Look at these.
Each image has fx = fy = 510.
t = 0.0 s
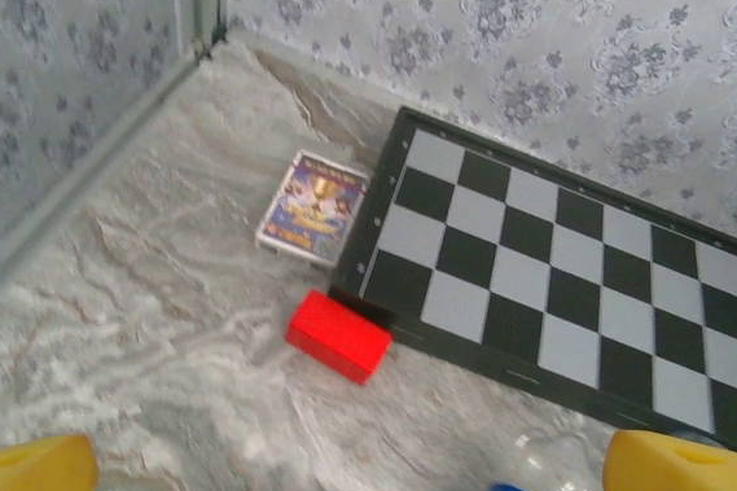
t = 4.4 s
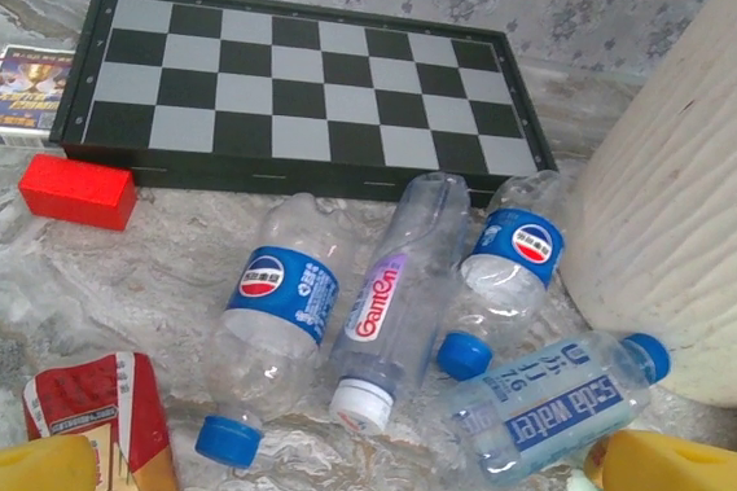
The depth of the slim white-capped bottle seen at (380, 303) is 28.6 centimeters.
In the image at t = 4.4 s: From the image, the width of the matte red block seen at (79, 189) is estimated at 3.9 centimeters.
